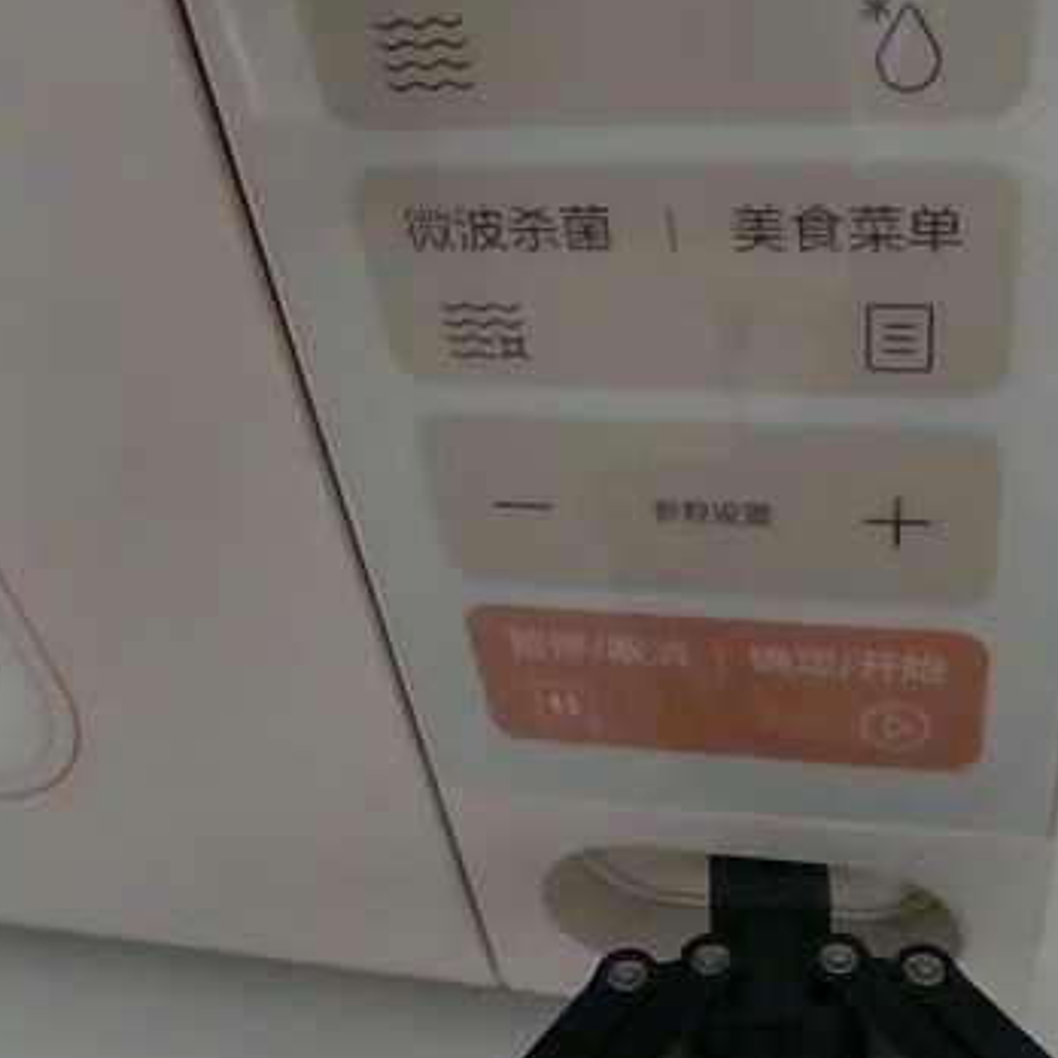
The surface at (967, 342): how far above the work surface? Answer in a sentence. Relative to the work surface, the height of the surface at (967, 342) is 13.8 centimeters.
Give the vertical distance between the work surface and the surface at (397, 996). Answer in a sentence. Relative to the work surface, the height of the surface at (397, 996) is 0.0 centimeters.
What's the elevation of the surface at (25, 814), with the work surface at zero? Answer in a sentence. Relative to the work surface, the height of the surface at (25, 814) is 5.0 centimeters.
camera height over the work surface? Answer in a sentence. The lens's height over the work surface is 19.7 centimeters.
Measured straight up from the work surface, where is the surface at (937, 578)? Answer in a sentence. The surface at (937, 578) is 11.0 centimeters above the work surface.
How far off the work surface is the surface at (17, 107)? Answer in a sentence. The surface at (17, 107) is 16.0 centimeters above the work surface.
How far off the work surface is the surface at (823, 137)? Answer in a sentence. Relative to the work surface, the height of the surface at (823, 137) is 15.7 centimeters.
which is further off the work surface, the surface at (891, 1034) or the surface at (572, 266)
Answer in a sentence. Of the surface at (891, 1034) and the surface at (572, 266), the surface at (572, 266) is higher.
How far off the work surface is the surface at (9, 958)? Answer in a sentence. Measured up from the work surface, the surface at (9, 958) is at 0.0 centimeters.
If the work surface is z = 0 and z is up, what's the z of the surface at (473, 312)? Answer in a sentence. Relative to the work surface, the height of the surface at (473, 312) is 14.0 centimeters.
